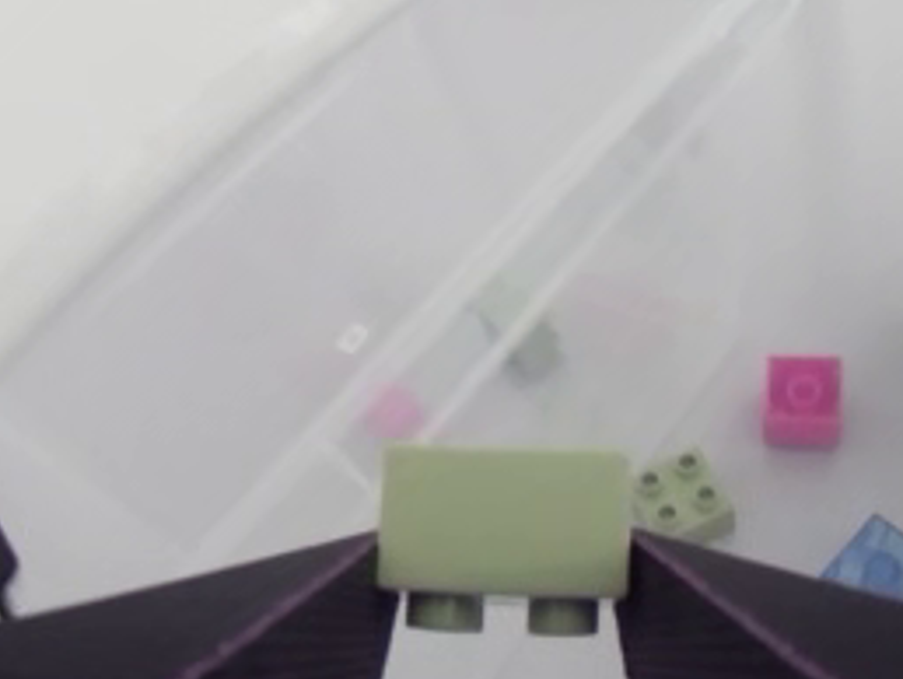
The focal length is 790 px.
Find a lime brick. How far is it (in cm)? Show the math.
Location: (505, 516)
Opposite edges: (502, 595), (506, 448)
Span in pixels = √((506 − 502)² + (595 − 448)²) = 147 px
Actual span ≈ 1.9 cm
Distance = focal length × actual span / span in pixels = 790 × 1.9 / 147 = 10.2 cm
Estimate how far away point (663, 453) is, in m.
0.323
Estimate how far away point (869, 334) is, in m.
0.329
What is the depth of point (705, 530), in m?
0.281
